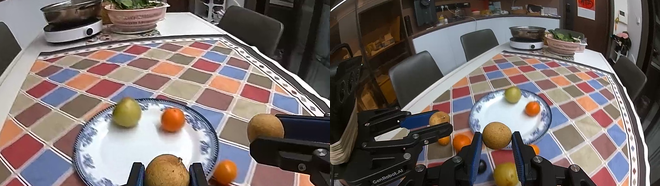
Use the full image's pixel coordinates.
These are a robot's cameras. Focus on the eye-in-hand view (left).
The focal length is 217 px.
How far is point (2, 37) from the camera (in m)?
0.741
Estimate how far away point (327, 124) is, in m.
0.121
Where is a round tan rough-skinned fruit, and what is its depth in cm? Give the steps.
Position in the image: (167, 178)
Endpoints: (145, 179), (189, 179)
Apparent size = 189 - 145 = 44 px
Real size ≈ 2.3 cm
Distance = focal length · real size / apparent size = 217 · 2.3 / 44 = 11.3 cm
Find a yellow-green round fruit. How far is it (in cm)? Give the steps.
Position in the image: (126, 112)
Endpoints: (122, 128), (131, 98)
Apparent size = √((131 - 122)² + (128 - 98)²) = 31 px
Real size ≈ 5.0 cm
Distance = focal length · real size / apparent size = 217 · 5.0 / 31 = 35.0 cm
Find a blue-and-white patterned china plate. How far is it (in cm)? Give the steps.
Position in the image: (134, 152)
Endpoints: (73, 158), (214, 129)
Apparent size = √((214 - 73)² + (158 - 129)²) = 144 px
Real size ≈ 22.4 cm
Distance = focal length · real size / apparent size = 217 · 22.4 / 144 = 33.8 cm
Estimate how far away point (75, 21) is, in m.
0.718
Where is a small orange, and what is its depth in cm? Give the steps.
Position in the image: (172, 120)
Endpoints: (172, 107), (172, 133)
Apparent size = 133 - 107 = 26 px
Real size ≈ 4.2 cm
Distance = focal length · real size / apparent size = 217 · 4.2 / 26 = 35.1 cm
